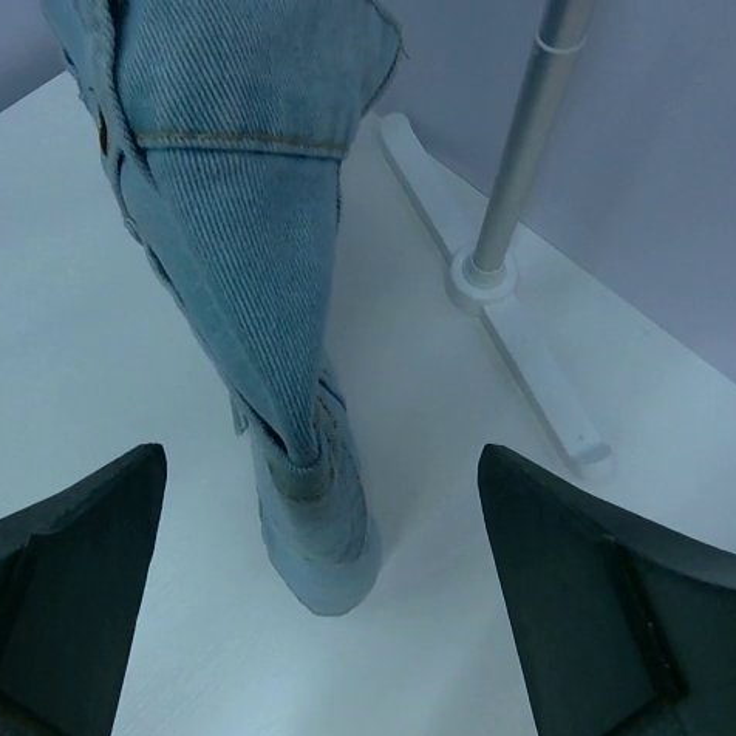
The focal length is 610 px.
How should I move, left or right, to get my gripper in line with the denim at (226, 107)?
Left.
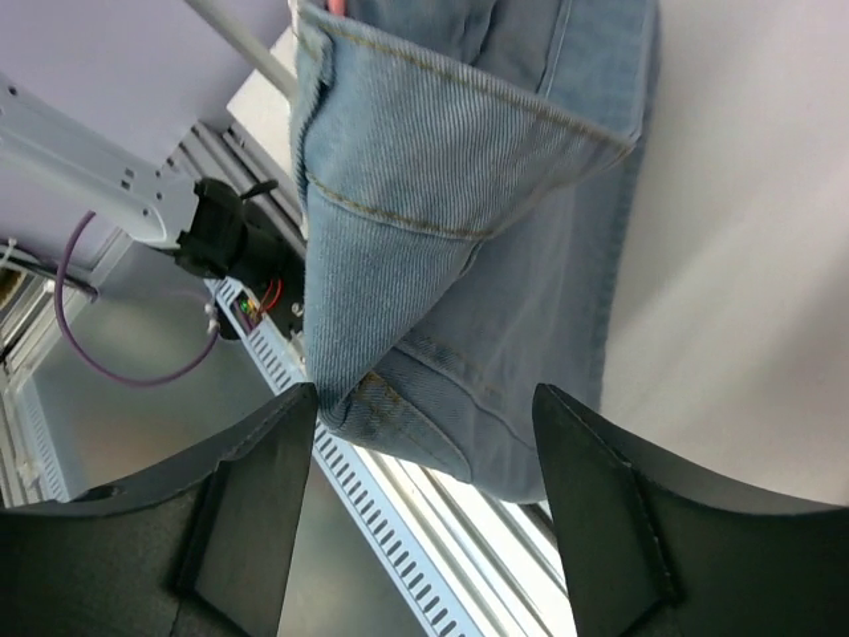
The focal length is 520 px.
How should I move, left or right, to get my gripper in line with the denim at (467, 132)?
Right.
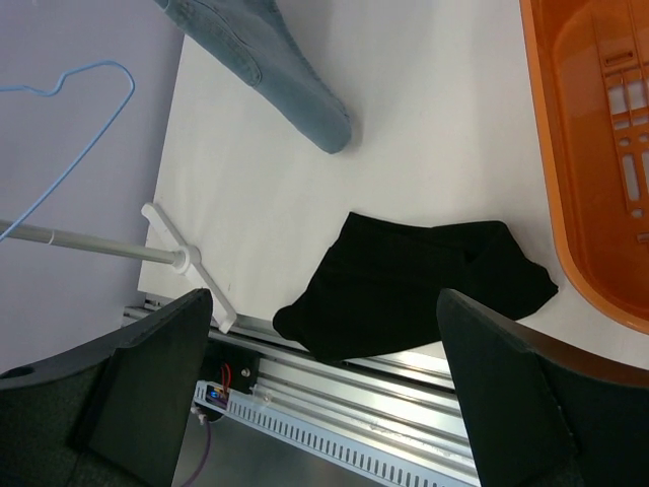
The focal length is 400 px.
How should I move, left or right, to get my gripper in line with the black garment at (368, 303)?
Right.
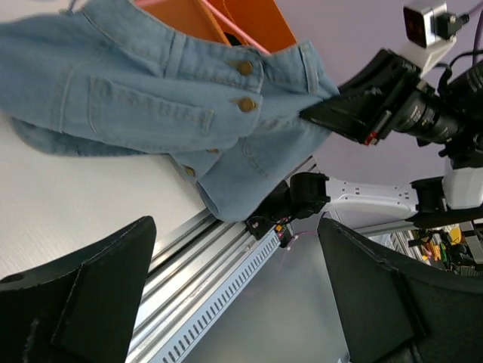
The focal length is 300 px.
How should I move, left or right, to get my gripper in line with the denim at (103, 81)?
Left.
